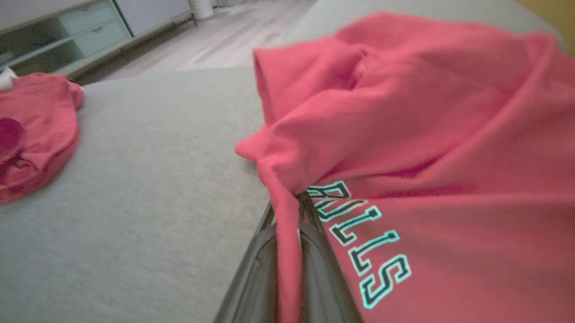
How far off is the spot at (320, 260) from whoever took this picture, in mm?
68 millimetres
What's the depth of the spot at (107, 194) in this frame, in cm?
16.0 centimetres
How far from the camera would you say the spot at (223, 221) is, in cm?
12.6 centimetres
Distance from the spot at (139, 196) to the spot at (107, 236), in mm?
31 millimetres
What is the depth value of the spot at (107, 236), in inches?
5.3 inches
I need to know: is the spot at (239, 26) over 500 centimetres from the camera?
No
